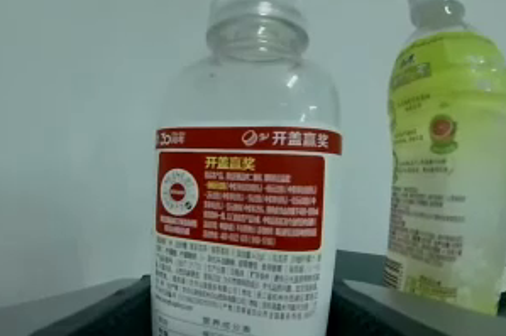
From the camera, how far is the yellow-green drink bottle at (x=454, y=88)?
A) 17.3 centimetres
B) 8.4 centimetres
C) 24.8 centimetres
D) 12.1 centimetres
B
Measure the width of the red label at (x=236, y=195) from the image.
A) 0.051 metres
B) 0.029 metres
B
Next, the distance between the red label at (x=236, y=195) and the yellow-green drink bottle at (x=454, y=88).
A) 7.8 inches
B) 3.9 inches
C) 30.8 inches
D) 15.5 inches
B
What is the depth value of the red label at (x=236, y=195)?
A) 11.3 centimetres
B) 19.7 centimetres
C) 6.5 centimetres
C
